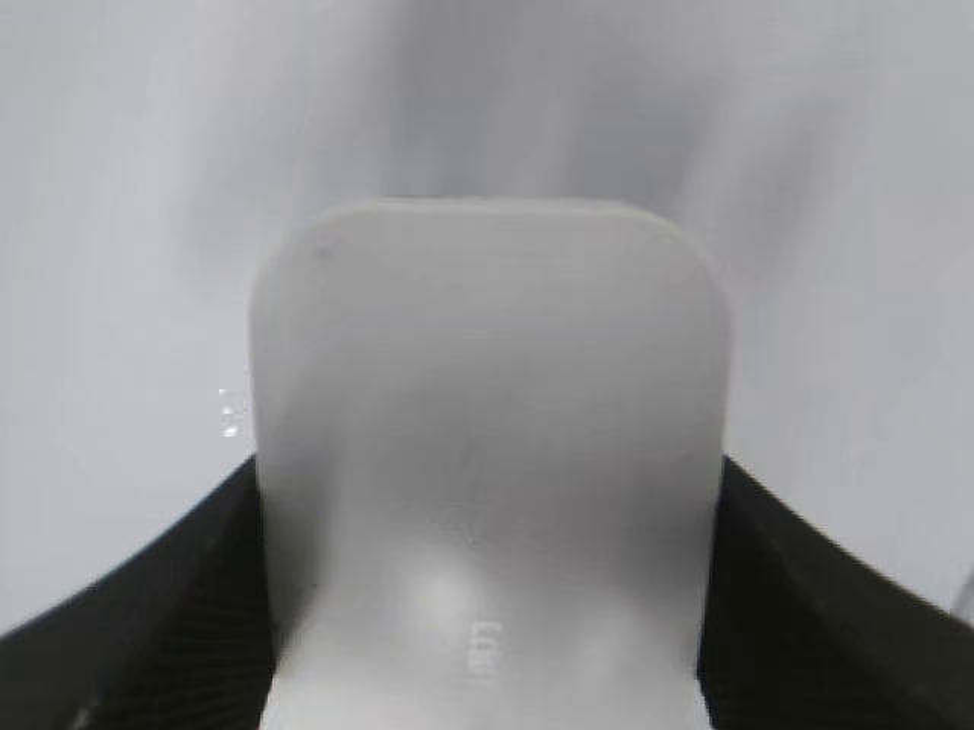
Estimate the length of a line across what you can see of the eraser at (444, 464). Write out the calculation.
Real span ~ 6.6 cm
Endpoints: (257, 464), (720, 464)
Span in the image = 720 - 257 = 463 px
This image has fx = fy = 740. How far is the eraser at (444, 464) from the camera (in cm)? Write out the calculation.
Depth = focal length * real span / span in the image = 740 * 6.6 / 463 = 10.5 cm
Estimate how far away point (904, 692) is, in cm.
5.9
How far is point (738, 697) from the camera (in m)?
0.091
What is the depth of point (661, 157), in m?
0.170
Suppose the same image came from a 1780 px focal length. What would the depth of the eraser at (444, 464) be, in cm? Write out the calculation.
Depth = focal length * real span / span in the image = 1780 * 6.6 / 463 = 25.4 cm
